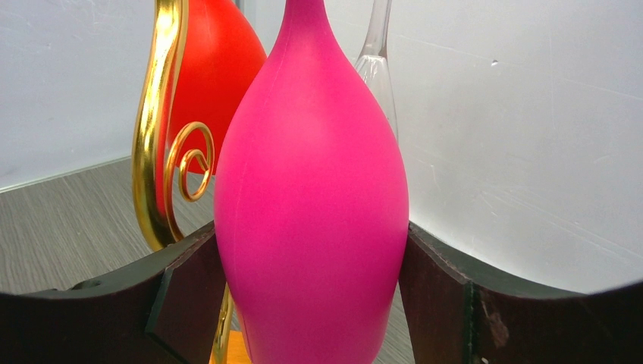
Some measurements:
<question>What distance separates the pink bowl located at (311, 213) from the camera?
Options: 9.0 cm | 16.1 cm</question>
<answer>9.0 cm</answer>
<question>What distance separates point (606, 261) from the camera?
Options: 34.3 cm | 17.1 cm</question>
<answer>34.3 cm</answer>
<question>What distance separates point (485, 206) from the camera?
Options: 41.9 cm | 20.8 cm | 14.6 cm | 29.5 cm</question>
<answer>41.9 cm</answer>
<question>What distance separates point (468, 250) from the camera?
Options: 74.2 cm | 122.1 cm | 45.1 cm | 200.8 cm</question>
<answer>45.1 cm</answer>
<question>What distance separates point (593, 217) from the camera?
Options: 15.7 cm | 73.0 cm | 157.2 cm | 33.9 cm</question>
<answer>33.9 cm</answer>
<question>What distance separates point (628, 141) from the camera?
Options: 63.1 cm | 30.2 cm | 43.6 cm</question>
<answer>30.2 cm</answer>
